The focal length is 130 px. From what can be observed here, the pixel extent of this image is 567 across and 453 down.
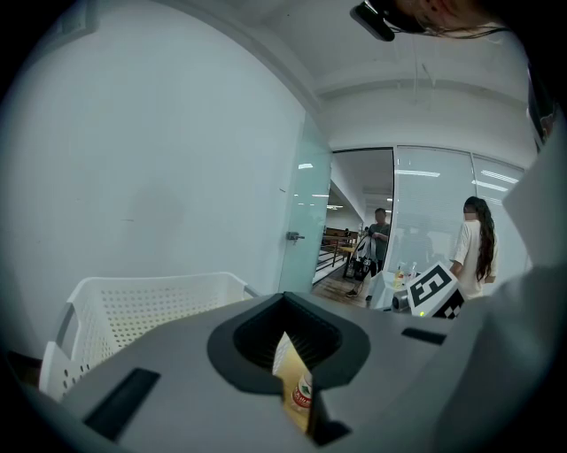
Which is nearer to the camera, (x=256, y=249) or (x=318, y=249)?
(x=256, y=249)

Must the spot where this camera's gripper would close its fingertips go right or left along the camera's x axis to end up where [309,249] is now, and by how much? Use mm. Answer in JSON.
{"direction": "right", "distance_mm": 314}

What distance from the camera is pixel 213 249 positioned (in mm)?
799

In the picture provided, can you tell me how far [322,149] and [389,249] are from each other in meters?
1.526

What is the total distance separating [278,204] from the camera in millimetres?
1220

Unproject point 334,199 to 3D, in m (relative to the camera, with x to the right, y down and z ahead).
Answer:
(1.557, -0.837, 3.907)

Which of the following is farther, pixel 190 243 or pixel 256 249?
pixel 256 249

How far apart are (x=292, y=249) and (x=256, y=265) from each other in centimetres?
40.5

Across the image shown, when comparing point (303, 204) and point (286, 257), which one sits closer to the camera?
point (286, 257)

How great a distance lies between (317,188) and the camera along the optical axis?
160.6 centimetres

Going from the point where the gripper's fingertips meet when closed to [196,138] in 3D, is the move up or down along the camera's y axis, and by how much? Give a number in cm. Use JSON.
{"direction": "up", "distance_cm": 55.1}

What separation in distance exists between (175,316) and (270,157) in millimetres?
1147

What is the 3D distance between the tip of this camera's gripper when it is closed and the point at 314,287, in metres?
2.775

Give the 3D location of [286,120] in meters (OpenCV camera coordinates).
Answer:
(0.029, -1.038, 1.105)

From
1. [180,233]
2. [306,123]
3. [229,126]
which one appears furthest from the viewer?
[306,123]

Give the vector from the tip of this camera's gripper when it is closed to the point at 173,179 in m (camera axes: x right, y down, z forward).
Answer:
(-0.577, -0.300, 0.444)

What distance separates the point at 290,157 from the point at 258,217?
697 millimetres

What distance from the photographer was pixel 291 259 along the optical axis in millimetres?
1324

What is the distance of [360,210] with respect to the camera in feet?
11.735

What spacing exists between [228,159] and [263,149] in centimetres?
33.4

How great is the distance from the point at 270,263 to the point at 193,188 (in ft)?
2.977

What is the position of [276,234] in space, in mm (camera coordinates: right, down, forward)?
(-64, 78, 1267)

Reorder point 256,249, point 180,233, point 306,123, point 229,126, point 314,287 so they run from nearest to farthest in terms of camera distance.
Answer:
point 180,233 → point 229,126 → point 256,249 → point 306,123 → point 314,287

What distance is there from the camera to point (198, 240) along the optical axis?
2.328ft

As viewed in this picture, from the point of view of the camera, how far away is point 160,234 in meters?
0.544

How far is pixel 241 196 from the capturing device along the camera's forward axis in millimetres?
905

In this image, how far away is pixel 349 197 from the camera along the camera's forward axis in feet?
10.788
